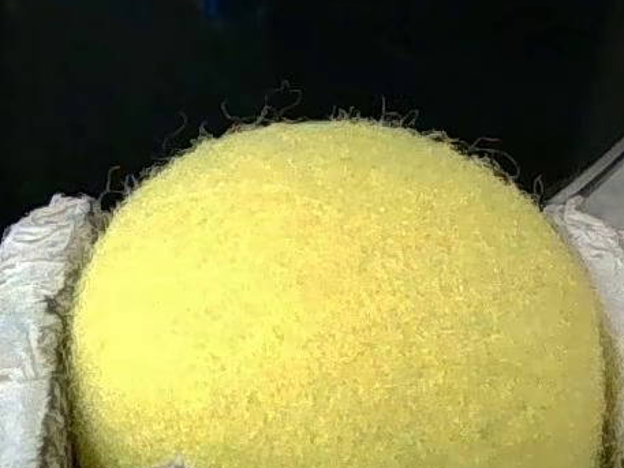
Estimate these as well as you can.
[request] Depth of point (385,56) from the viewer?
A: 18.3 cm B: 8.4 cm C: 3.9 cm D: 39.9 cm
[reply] D
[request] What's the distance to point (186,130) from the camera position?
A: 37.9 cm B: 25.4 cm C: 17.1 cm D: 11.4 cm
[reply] A
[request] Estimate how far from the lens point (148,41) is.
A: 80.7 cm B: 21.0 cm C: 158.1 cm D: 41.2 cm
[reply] D
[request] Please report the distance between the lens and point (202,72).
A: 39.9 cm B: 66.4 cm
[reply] A
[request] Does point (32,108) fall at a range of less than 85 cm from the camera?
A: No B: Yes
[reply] B
